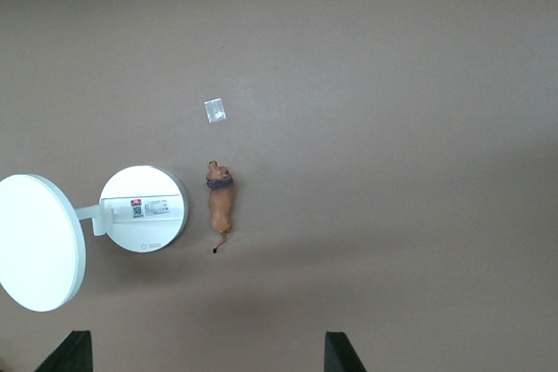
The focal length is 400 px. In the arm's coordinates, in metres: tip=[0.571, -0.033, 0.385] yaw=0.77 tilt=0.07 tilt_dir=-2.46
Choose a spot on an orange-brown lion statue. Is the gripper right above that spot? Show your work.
Orange-brown lion statue: at (220, 204)
Where the gripper would land: (248, 213)
Gap right in the picture ≈ -0.033 m
Gap up in the picture ≈ 0.018 m
Picture right, in the arm's axes = (cos(yaw), sin(yaw)) = (cos(0.77), sin(0.77)) = (0.718, 0.696)
Picture up, in the arm's axes = (-sin(yaw), cos(yaw)) = (-0.696, 0.718)
Move = gap right × picture right + gap up × picture up = -0.033 × (0.718, 0.696) + 0.018 × (-0.696, 0.718) = (-0.036, -0.010) m
Goal = tip + move = (0.571, -0.033) + (-0.036, -0.010) = (0.535, -0.043) m
Length of the move = √((-0.036)² + (-0.010)²) = 0.037 m
Lined up (within 0.02 m)? 0.037 ≥ 0.02, so no
